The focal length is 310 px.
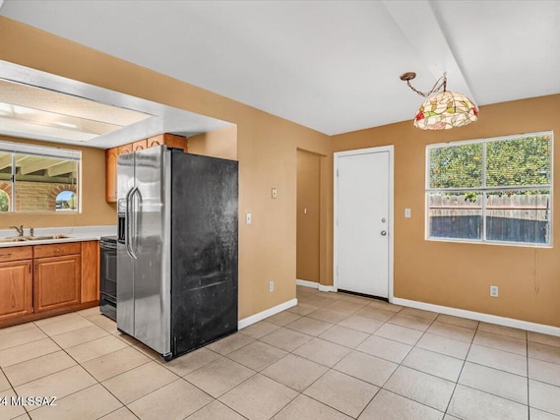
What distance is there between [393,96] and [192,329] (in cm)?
304

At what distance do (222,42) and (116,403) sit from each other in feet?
8.43

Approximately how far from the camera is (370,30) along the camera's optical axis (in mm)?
1984

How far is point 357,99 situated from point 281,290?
8.09ft

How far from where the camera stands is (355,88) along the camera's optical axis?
2942 mm

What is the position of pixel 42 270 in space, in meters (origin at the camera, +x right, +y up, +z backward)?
(-2.75, -0.71, -3.59)

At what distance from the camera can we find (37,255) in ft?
11.7

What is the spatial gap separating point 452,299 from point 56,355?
4.18 m

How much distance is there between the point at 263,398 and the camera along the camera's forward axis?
2.12m

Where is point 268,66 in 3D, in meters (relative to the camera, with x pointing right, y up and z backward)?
(-0.10, 1.18, -2.51)

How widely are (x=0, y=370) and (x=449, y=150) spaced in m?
4.93

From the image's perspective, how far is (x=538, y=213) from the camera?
3179 mm

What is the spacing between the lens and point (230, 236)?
3152 mm

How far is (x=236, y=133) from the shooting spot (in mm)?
3302

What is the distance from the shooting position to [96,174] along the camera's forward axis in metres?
4.72

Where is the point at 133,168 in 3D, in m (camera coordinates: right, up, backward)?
(-1.41, 0.40, -2.96)

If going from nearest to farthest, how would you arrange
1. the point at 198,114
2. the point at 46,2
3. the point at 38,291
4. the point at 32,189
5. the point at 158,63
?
the point at 46,2
the point at 158,63
the point at 198,114
the point at 38,291
the point at 32,189

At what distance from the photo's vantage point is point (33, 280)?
3.53 meters

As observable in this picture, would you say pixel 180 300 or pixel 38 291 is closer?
pixel 180 300

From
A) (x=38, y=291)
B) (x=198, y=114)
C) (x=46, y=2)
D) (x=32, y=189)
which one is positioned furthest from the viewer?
(x=32, y=189)

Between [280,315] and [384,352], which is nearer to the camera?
[384,352]

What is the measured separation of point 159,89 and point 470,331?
3.89 m
